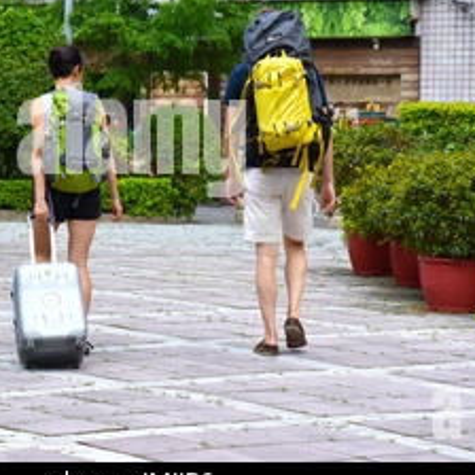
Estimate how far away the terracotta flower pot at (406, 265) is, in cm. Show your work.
Edge pixels: (402, 245), (406, 287)
True size ≈ 35.3 cm
Size in the image = √((406 - 402)² + (287 - 245)²) = 42 px
Focal length ≈ 1520 px
Depth = focal length · true size / size in the image = 1520 · 35.3 / 42 = 1277.5 cm
